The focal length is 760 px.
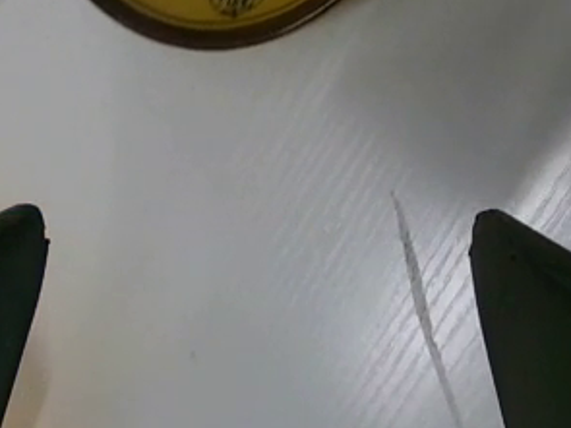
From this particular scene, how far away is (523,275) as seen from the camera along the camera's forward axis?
119 mm

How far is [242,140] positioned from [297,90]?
25 mm

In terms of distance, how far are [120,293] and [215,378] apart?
46 mm

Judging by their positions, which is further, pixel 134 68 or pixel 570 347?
pixel 134 68

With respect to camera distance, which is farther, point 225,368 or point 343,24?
point 225,368

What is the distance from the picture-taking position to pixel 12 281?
136 mm

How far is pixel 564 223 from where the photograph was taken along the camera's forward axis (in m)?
0.184

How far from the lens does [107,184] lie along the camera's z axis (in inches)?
10.36

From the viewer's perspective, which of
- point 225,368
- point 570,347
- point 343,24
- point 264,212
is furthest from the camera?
point 225,368

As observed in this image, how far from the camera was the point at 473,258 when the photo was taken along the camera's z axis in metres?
0.152

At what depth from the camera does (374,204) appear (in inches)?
8.26

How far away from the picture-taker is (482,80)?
7.31 inches

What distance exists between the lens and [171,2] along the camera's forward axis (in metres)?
0.219

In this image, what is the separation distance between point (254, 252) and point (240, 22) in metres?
0.071

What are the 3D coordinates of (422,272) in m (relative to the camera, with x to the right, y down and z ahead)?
(0.037, 0.015, 0.207)

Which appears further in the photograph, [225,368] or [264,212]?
[225,368]

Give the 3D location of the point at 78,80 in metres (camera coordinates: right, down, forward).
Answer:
(-0.072, -0.047, 0.260)

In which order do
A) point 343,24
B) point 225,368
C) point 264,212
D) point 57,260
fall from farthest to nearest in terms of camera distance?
point 57,260, point 225,368, point 264,212, point 343,24

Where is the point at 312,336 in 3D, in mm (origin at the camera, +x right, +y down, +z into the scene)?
(8, 36, 231)

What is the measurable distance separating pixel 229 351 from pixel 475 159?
4.12 inches

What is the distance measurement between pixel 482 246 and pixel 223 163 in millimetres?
108

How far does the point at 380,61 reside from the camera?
199 mm

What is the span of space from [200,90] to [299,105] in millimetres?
36
